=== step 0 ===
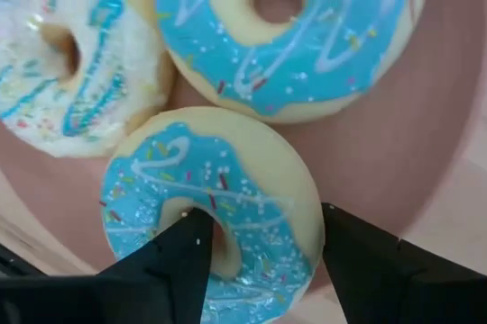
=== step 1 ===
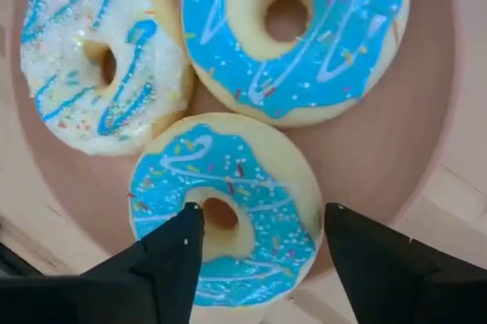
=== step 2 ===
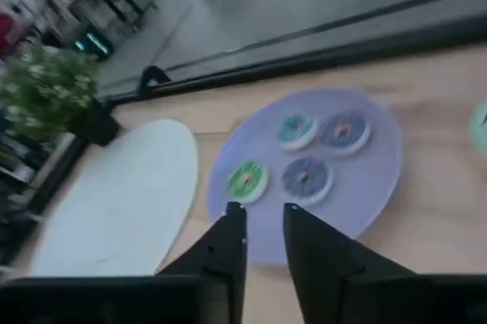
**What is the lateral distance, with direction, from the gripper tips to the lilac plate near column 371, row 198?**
10 cm to the right

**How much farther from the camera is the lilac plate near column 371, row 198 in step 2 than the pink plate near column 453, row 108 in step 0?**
12 cm

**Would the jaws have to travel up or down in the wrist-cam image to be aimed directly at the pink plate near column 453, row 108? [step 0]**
up

